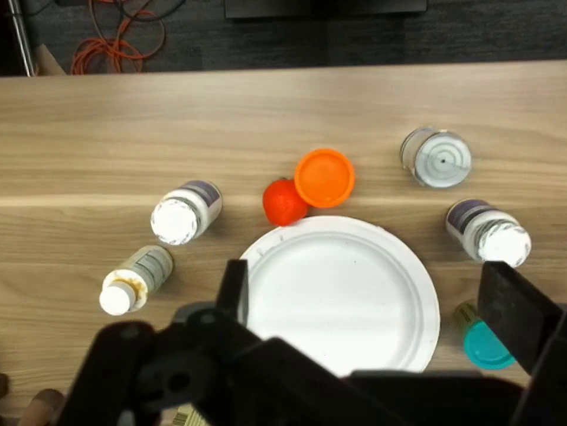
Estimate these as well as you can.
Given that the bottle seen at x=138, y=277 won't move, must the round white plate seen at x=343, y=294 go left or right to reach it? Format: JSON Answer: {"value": "left"}
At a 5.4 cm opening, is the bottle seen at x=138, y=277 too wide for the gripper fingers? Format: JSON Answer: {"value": false}
